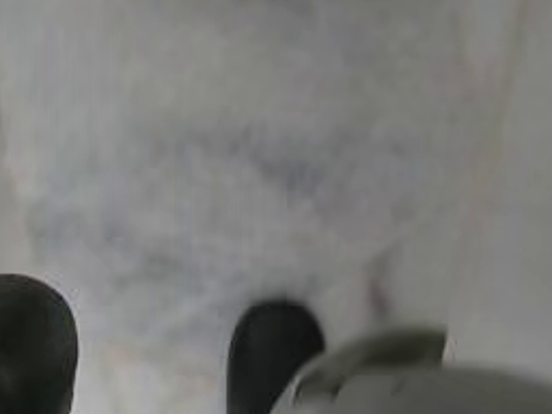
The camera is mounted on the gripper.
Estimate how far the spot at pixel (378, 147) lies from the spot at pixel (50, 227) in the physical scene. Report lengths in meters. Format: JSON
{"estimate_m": 0.225}
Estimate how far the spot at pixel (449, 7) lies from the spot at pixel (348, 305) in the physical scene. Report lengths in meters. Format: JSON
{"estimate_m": 0.212}
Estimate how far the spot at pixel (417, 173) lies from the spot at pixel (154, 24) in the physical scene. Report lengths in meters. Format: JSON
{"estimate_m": 0.201}
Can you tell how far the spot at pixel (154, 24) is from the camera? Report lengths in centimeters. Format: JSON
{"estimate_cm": 58.2}
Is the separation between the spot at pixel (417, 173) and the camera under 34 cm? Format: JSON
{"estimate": false}
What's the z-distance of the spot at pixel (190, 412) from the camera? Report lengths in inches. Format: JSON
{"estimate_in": 23.3}
